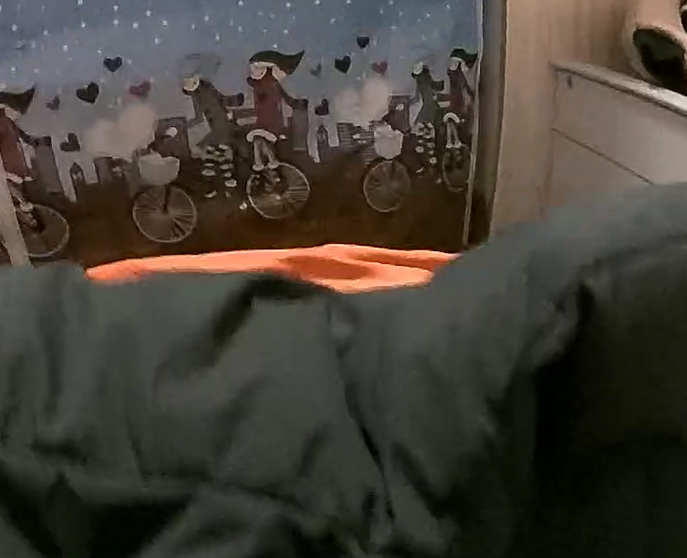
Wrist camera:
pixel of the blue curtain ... (x=124, y=26)
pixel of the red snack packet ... can't see any red snack packet
